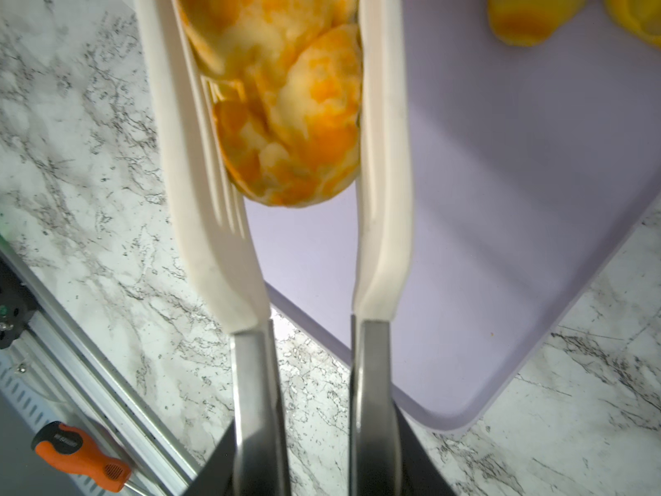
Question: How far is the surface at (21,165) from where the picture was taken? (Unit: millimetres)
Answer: 301 millimetres

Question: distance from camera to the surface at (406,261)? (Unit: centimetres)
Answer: 6.5 centimetres

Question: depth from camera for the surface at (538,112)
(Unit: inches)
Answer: 8.3 inches

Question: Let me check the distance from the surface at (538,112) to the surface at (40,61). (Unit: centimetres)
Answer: 48.7 centimetres

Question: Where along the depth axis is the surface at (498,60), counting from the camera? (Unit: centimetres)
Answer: 21.2 centimetres

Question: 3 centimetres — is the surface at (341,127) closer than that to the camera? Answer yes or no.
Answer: No

